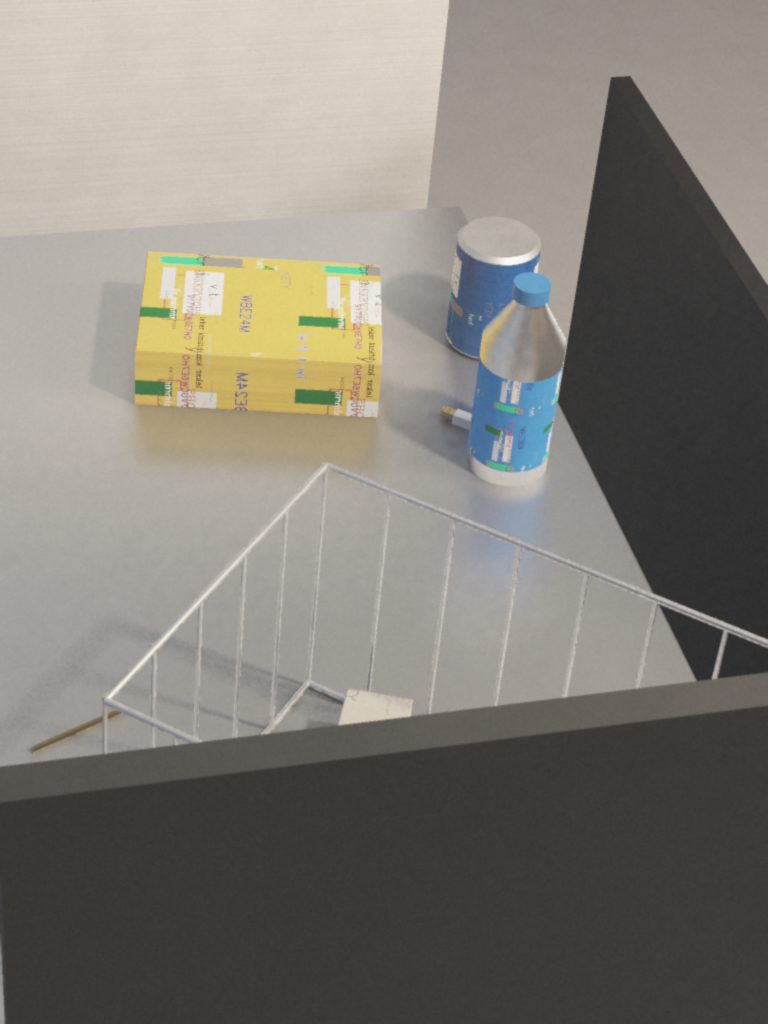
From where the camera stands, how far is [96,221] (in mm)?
2238

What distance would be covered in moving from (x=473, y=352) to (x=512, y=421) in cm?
18.5

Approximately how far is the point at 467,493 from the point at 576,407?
1.711 ft

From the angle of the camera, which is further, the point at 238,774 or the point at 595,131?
the point at 595,131

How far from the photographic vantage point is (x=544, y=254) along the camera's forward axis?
3.240 m

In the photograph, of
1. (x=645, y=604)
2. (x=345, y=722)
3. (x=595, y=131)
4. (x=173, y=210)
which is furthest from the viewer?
(x=595, y=131)

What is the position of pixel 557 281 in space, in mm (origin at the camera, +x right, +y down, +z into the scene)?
(251, -334, 3187)

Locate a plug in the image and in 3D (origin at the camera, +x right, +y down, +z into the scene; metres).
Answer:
[457, 417], at (0.063, -0.081, 1.887)

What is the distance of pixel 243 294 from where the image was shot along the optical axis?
191.7 cm

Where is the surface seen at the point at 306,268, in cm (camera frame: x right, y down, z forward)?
(-6.9, -21.7, 195.6)

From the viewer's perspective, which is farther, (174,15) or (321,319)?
(174,15)

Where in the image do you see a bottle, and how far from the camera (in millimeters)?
[517, 387], 1770 millimeters

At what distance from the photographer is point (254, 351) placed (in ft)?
6.083

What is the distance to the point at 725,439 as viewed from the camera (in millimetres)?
1937

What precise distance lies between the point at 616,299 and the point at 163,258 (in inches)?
18.84

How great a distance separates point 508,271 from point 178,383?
0.302 m

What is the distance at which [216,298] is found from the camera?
6.265 ft

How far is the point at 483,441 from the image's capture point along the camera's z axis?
1.818 metres

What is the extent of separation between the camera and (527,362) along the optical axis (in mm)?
1755
